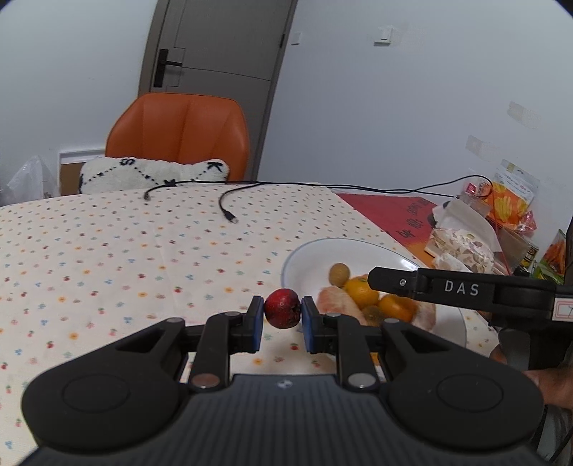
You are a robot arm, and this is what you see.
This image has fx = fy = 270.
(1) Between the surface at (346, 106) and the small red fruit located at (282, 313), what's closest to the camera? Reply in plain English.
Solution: That's the small red fruit located at (282, 313).
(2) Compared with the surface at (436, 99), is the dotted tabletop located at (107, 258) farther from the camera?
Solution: No
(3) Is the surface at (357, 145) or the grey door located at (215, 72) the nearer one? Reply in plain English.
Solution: That's the surface at (357, 145).
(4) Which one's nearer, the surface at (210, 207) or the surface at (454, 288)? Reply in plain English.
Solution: The closer one is the surface at (454, 288).
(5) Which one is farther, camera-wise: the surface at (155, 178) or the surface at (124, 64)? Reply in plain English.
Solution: The surface at (124, 64) is farther.
